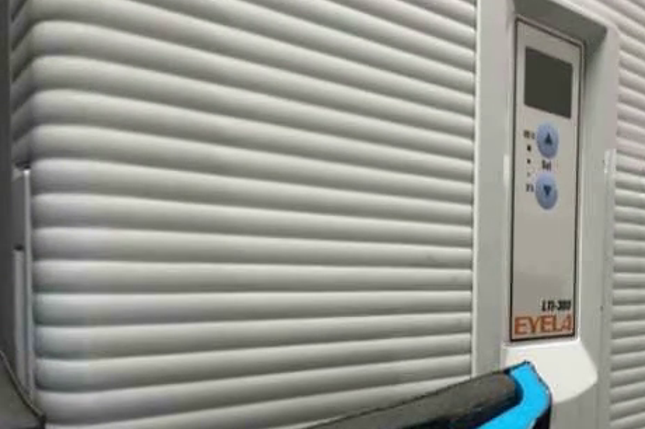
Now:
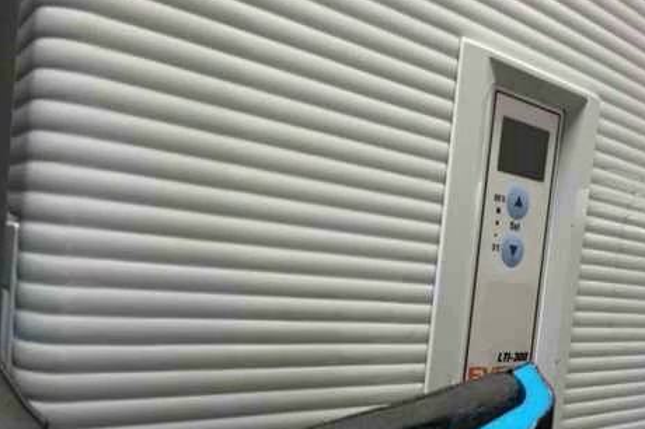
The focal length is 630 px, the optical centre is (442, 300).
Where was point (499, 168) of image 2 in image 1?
[526, 103]
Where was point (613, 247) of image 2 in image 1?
[644, 188]
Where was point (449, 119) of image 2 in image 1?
[472, 48]
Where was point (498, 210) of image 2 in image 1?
[529, 148]
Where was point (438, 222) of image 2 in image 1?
[470, 158]
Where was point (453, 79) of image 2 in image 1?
[473, 4]
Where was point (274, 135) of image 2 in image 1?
[296, 61]
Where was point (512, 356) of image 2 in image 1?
[556, 305]
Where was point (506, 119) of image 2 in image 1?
[529, 50]
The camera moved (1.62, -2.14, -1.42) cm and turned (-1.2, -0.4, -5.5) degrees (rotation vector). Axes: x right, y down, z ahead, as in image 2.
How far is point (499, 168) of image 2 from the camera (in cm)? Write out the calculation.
Match in image 1: (526, 103)
Lens distortion: small
With the camera's turn undone = (526, 103) rotated by (1.2, 0.4, 5.5) degrees = (550, 97)
Disparity in y = 97 - 168 = -71 px
Pixels from centre = 97 - 300 = -203 px
Depth = (focal length * move down - pixels from centre * move ahead) / disparity = (630 * (-2.14) - (-203) * (-1.42)) / (-71) = (-1348.2 - 288.26) / (-71) = -1636.46 / (-71) = 23.0 cm
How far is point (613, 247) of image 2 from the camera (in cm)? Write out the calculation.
Match in image 1: (644, 188)
Lens distortion: small
With the camera's turn undone = (644, 188) rotated by (1.2, 0.4, 5.5) degrees = (660, 194)
Disparity in y = 194 - 247 = -53 px
Pixels from centre = 194 - 300 = -106 px
Depth = (focal length * move down - pixels from centre * move ahead) / disparity = (630 * (-2.14) - (-106) * (-1.42)) / (-53) = (-1348.2 - 150.52) / (-53) = -1498.72 / (-53) = 28.3 cm
